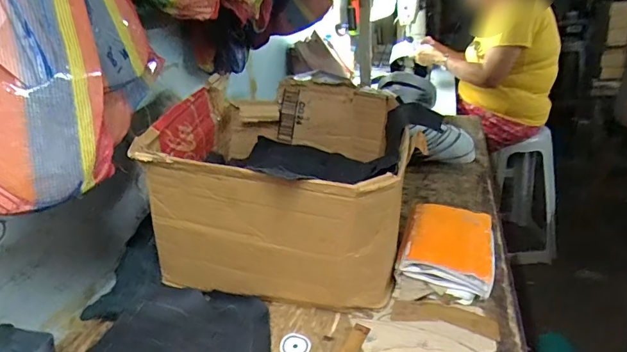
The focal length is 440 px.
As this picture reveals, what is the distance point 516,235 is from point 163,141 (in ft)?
5.834

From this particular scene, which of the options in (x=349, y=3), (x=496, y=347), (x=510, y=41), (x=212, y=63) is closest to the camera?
(x=496, y=347)

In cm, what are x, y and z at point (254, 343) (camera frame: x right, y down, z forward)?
(-7.9, 22.4, 58.4)

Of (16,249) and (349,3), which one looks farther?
(349,3)

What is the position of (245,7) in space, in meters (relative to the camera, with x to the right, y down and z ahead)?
(-0.109, -0.273, 0.704)

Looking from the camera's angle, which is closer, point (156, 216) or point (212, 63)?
point (156, 216)

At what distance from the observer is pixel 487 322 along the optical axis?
59.2 cm

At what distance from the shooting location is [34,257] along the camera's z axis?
0.585 m

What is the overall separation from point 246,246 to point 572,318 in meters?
1.767

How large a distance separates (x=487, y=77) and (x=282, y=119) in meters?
1.079

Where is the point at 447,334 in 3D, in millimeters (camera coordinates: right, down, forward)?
(177, 210, 577)

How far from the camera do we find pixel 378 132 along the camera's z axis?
0.860 metres

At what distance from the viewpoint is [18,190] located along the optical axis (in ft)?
1.282

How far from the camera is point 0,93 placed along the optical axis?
1.231 ft

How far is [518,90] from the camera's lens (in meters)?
1.541

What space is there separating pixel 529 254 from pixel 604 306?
1.178 feet

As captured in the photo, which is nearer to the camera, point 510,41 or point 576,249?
point 510,41

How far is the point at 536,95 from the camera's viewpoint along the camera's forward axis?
1608 millimetres

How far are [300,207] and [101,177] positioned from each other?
226mm

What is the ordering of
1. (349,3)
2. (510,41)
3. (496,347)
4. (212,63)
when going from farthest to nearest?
(349,3)
(510,41)
(212,63)
(496,347)

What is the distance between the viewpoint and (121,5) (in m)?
0.555

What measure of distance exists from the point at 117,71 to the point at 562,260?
191.2 centimetres

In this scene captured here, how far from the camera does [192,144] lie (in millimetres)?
738
